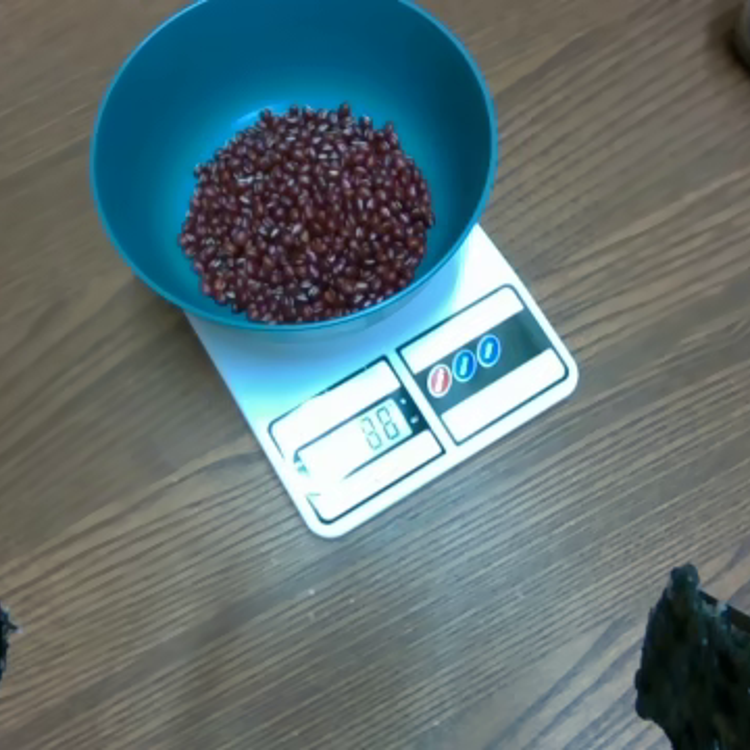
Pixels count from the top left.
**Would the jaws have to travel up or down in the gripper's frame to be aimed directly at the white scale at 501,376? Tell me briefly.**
Go down.

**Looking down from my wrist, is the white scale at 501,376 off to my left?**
no

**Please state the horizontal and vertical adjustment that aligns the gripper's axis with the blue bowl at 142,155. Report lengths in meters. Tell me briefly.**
It's 0.087 meters to the left and 0.027 meters up.

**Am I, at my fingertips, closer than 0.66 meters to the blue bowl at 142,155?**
yes

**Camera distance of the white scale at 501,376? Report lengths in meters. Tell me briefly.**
The white scale at 501,376 sits about 0.330 meters away.

